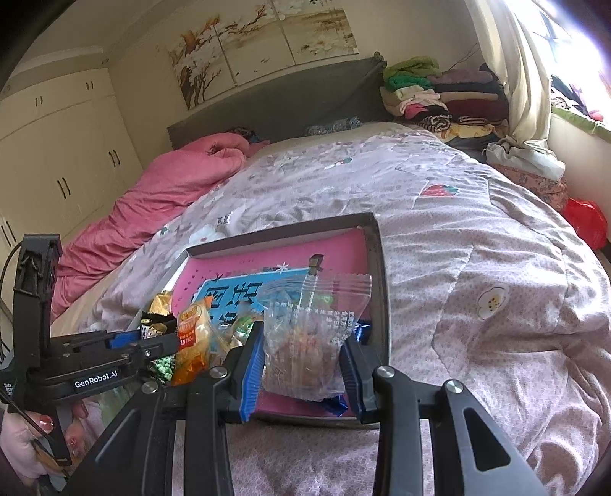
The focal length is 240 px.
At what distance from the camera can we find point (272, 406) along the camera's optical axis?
145 mm

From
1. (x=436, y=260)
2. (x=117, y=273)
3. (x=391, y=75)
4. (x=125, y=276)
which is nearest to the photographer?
(x=436, y=260)

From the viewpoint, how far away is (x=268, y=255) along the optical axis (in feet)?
1.030

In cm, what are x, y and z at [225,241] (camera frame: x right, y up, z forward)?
(-11.6, 3.8, 34.0)

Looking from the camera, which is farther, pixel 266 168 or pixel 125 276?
pixel 266 168

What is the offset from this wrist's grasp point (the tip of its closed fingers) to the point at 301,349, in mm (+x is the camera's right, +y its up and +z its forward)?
(-2, -1, -26)

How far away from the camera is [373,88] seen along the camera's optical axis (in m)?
1.431

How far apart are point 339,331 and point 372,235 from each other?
0.178 m

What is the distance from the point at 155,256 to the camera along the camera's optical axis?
0.464 meters

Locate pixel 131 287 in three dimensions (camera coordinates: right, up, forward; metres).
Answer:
(-0.299, -0.037, 0.330)

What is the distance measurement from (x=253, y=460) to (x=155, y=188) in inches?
32.34

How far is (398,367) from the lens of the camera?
15.4cm

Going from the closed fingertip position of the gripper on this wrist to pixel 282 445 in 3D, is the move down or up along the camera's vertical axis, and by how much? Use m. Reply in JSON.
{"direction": "down", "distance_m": 0.086}

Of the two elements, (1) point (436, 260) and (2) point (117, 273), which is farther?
(2) point (117, 273)

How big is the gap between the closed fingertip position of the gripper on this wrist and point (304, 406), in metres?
0.059

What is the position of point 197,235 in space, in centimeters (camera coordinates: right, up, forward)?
(-22.0, 6.5, 45.4)

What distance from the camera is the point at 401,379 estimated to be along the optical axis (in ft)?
0.225

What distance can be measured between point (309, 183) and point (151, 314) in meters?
0.473

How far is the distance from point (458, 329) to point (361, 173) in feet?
1.540

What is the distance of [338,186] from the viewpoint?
491mm

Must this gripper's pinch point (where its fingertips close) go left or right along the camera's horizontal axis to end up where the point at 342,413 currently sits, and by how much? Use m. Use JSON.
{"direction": "right", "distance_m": 0.023}

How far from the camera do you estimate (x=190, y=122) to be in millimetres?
1863

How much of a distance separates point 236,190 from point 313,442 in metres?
0.671

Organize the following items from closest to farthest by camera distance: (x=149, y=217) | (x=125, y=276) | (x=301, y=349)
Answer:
(x=301, y=349) < (x=125, y=276) < (x=149, y=217)

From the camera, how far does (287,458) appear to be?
119mm

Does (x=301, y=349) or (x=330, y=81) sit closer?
(x=301, y=349)

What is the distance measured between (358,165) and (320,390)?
0.604m
